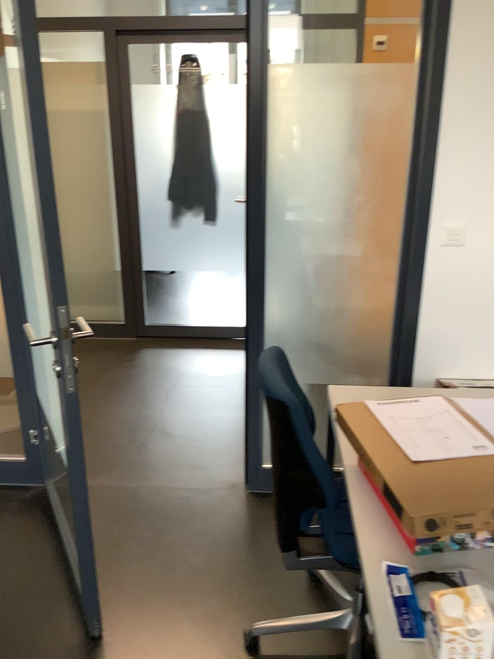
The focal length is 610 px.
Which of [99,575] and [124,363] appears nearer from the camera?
[99,575]

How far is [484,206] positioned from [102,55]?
2789mm

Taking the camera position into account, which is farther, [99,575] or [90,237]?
[90,237]

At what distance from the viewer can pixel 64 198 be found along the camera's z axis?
4.26 metres

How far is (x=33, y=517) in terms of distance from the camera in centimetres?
250

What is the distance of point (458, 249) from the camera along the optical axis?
7.25 feet

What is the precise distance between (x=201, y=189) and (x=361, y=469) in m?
3.06

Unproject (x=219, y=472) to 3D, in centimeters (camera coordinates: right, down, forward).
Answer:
(-13, 67, 285)

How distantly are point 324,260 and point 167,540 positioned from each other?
1.26 m

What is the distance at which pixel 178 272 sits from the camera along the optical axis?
4.36 meters

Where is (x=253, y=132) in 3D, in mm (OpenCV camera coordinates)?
(22, -704, 2156)

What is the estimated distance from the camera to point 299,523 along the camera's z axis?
1780mm

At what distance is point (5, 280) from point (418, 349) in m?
1.67

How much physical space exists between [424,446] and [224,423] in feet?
6.55

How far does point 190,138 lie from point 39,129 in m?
2.75

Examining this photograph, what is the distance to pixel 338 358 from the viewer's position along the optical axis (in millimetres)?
2486

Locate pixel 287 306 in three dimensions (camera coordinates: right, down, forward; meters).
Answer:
(0.17, -0.09, 2.49)

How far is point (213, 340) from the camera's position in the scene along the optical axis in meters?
4.31

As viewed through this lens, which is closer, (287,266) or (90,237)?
(287,266)

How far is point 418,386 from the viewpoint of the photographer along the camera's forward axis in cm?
237

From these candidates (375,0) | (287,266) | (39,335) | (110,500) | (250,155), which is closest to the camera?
(39,335)

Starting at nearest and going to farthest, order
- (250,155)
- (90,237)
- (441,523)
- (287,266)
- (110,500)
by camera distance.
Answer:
(441,523) < (250,155) < (287,266) < (110,500) < (90,237)

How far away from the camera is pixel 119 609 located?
204 centimetres
